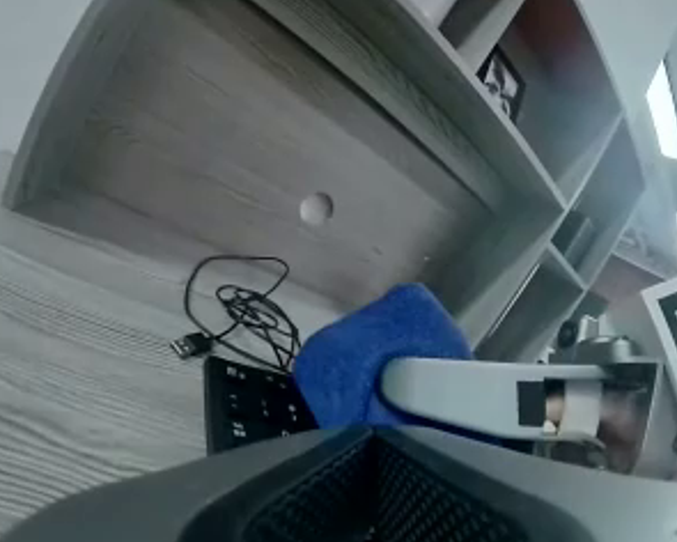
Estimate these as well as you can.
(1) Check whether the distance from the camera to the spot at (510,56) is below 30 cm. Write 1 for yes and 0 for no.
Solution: 0
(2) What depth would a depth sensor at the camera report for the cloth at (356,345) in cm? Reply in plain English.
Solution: In this image, the depth of the cloth at (356,345) is roughly 17.6 cm.
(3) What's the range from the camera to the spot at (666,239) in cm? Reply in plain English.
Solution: Relative to the camera, the spot at (666,239) sits at a depth of 351.2 cm.
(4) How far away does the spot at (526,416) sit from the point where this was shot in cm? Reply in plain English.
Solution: The z-distance from the camera to the spot at (526,416) is 12.8 cm.
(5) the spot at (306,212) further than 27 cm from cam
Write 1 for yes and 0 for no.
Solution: 1
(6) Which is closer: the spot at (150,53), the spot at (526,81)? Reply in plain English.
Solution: Of the two, the spot at (150,53) and the spot at (526,81), the one nearest the camera is the spot at (150,53).
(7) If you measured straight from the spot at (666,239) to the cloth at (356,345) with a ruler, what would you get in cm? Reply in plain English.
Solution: The estimated distance from the cloth at (356,345) to the spot at (666,239) is 555.0 cm.
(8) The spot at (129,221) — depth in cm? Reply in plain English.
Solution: The spot at (129,221) sits 36.0 cm from the camera.
